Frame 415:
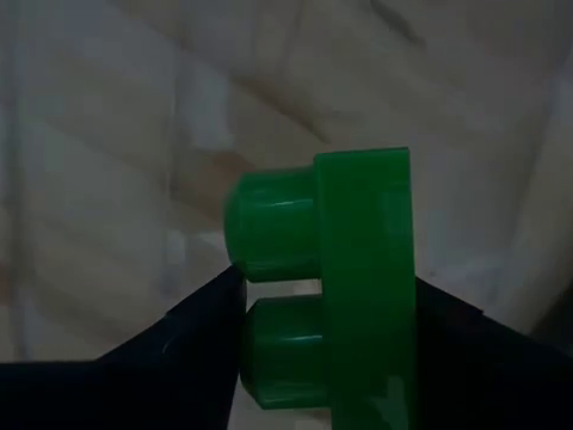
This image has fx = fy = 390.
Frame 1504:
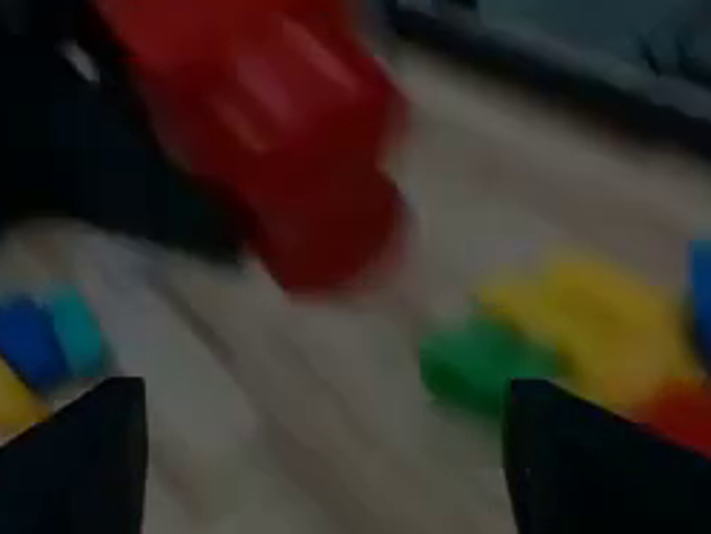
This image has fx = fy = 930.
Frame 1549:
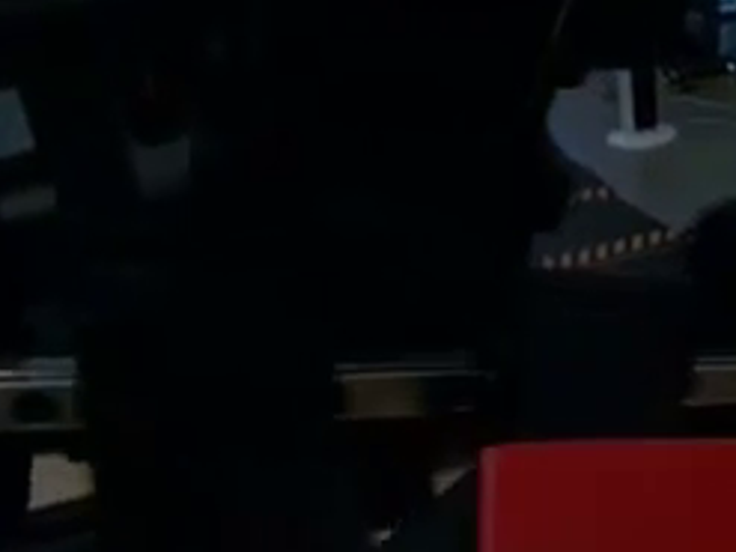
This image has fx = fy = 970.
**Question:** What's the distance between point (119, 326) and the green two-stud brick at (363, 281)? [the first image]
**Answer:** 5.3 inches

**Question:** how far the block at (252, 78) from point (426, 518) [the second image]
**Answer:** 13.2 inches

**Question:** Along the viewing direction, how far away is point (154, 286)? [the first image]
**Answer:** 6.6 inches

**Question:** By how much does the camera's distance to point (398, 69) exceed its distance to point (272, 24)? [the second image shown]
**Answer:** 20.5 inches

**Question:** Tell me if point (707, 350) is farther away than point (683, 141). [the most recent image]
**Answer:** No

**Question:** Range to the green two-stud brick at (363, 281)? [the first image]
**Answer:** 3.1 inches

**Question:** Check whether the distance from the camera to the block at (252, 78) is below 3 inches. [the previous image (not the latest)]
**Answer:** No

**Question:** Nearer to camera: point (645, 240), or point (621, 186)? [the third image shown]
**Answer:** Point (645, 240)

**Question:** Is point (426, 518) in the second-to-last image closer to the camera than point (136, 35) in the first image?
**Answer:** No

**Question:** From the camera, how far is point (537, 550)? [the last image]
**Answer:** 2.9 inches

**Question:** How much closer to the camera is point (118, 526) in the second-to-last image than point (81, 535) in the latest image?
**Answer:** 23.4 inches

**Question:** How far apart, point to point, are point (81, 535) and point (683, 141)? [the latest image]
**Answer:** 144.0 inches

